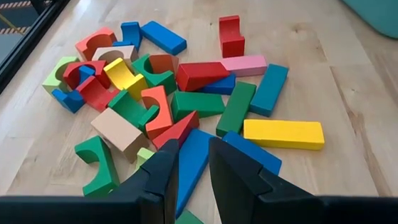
<question>the long blue bar located at (191, 163) less than 6 centimetres from the end effector fingertips
Write 1 for yes and 0 for no.</question>
<answer>0</answer>
